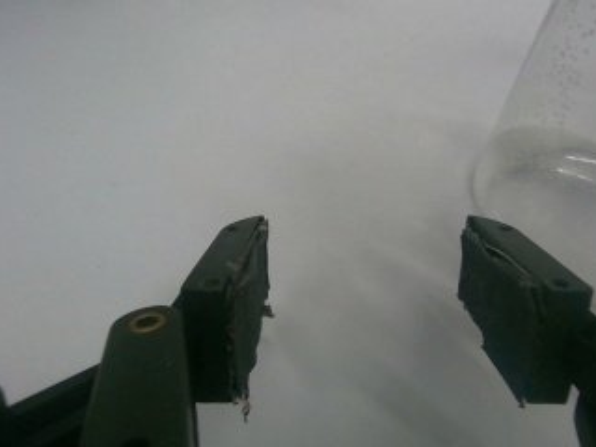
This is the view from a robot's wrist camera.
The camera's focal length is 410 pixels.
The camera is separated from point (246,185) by 0.149 m.
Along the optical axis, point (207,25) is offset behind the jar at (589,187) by 0.068 m.
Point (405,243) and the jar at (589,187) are 0.079 m apart.
